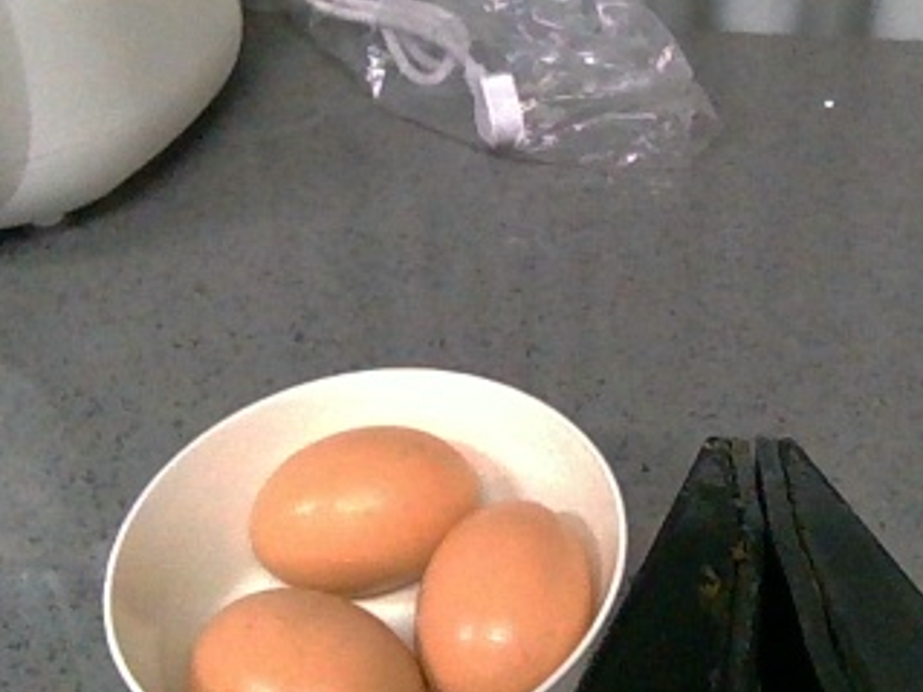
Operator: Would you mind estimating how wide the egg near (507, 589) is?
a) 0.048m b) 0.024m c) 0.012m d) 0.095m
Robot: a
